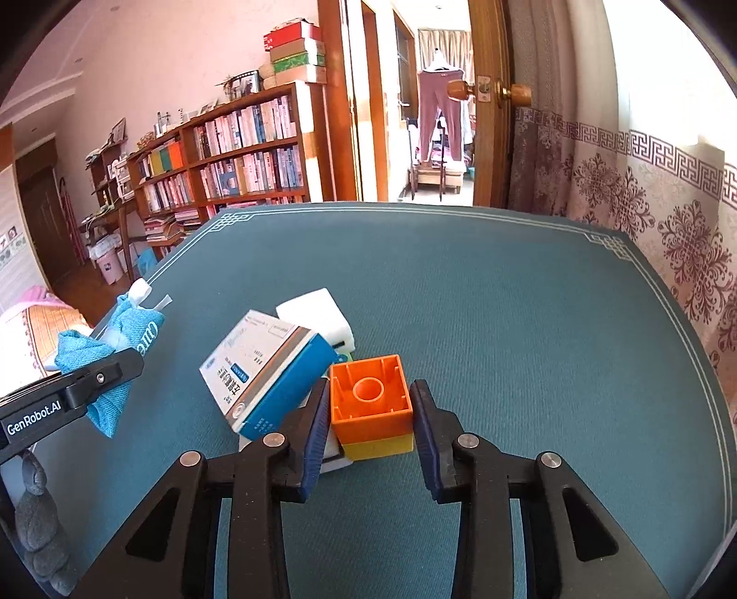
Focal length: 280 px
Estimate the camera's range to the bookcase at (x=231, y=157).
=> About 1.215 m
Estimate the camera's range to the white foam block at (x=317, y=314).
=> About 0.203 m
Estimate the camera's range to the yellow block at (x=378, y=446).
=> About 0.114 m
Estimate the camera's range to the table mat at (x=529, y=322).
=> About 0.216 m
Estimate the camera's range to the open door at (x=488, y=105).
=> About 0.400 m
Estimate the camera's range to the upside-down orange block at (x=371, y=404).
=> About 0.107 m
